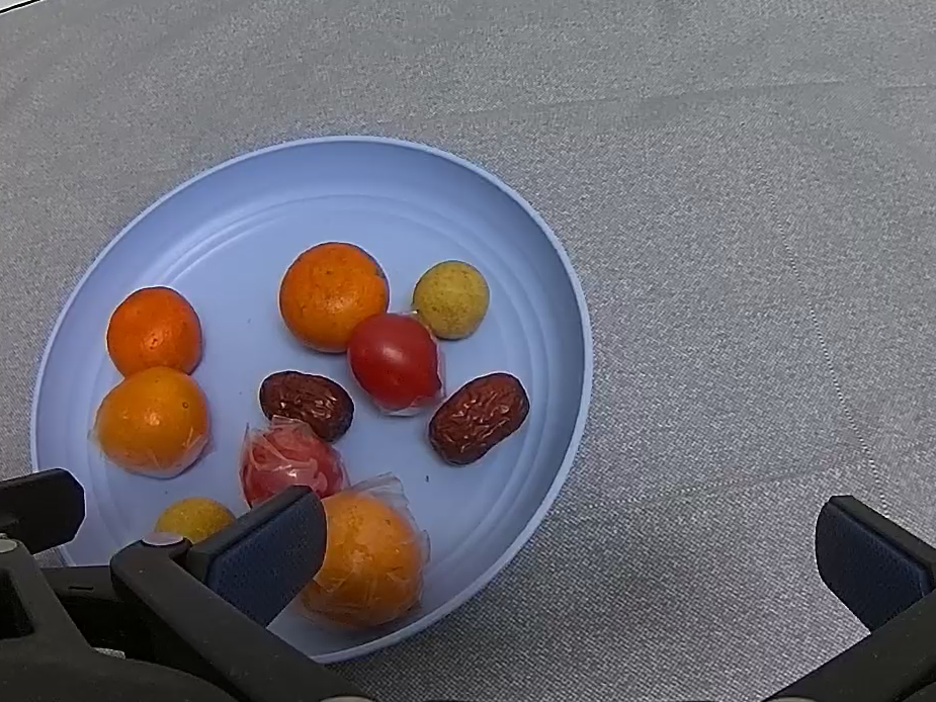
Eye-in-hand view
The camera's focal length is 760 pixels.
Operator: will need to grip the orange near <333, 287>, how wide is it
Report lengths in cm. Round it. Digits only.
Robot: 4
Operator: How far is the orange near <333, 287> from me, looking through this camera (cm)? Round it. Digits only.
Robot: 24
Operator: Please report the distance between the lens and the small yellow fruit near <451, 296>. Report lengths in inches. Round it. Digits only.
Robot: 10
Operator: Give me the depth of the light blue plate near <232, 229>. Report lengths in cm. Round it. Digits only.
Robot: 28
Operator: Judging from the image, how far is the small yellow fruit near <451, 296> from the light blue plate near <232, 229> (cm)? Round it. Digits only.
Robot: 11
